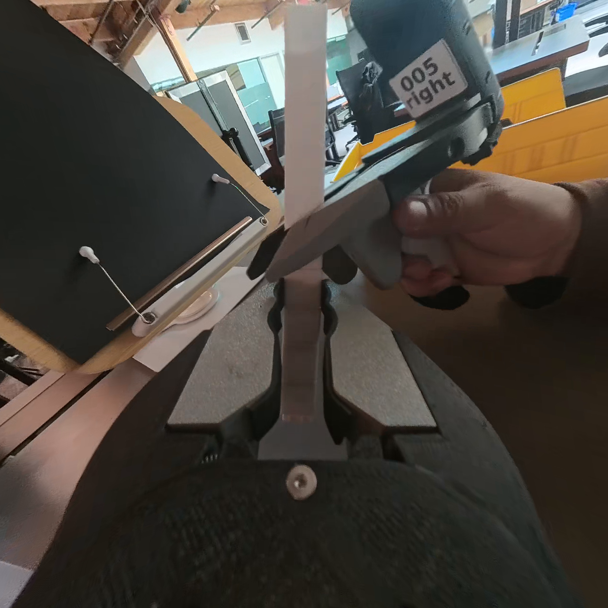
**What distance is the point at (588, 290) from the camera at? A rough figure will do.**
18 cm

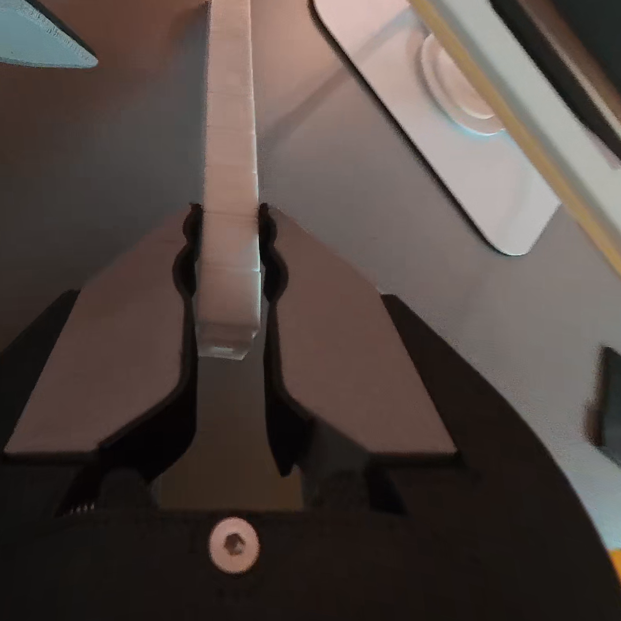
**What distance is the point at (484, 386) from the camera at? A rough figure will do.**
8 cm

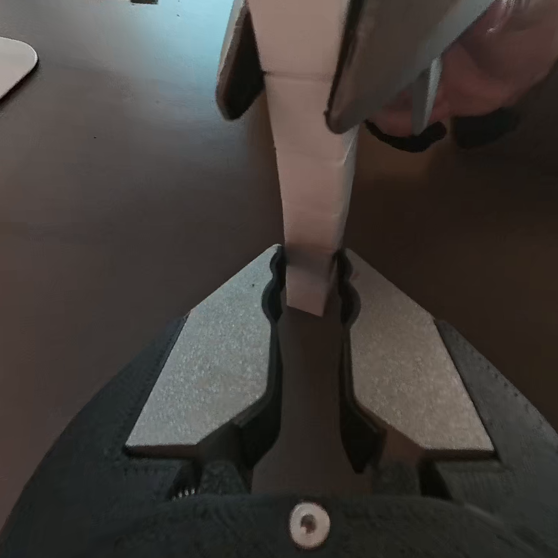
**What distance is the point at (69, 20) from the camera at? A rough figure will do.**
32 cm

